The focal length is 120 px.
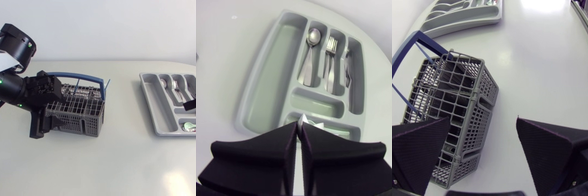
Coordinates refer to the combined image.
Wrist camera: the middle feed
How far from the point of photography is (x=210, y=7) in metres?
0.323

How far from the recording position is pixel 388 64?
451 mm

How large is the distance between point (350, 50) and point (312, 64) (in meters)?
0.166

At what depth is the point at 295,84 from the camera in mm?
251

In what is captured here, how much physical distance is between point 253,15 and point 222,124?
361mm

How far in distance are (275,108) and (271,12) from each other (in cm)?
35.0

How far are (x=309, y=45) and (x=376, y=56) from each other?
13.15 inches

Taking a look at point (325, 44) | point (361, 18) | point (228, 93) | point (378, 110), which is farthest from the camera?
point (361, 18)

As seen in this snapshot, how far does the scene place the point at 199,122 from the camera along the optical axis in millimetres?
220

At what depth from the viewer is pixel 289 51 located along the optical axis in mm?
328

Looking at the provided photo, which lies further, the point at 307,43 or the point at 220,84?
the point at 307,43

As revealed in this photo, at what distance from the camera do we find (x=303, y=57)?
0.331m

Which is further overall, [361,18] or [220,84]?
[361,18]

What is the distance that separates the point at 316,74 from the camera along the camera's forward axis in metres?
0.303

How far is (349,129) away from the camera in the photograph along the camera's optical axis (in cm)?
28.3

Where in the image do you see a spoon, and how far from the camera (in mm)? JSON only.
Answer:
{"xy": [309, 52], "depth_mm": 337}

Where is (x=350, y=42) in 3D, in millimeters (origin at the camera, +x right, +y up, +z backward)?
(189, 186, -357)

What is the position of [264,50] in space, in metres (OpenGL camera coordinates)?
(-0.065, 0.104, -0.254)
